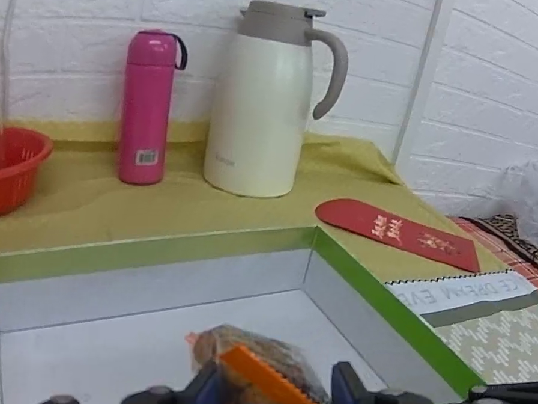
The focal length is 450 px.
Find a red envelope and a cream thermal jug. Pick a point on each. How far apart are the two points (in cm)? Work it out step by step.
Red envelope: at (395, 232), depth ≈ 58.7 cm
Cream thermal jug: at (260, 104), depth ≈ 53.8 cm
Difference across the image ≈ 23.8 cm
Depth difference = 58.7 - 53.8 = 4.9 cm
Distance = sqrt(difference across the image^2 + depth difference^2) = sqrt(23.8^2 + 4.9^2) = 24.3 cm
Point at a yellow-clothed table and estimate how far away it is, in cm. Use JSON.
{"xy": [83, 201], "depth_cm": 48.9}
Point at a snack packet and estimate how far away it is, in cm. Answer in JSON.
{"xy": [263, 381], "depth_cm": 13.3}
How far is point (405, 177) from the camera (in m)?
0.861
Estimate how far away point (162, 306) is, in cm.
34.9
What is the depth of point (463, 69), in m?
0.772
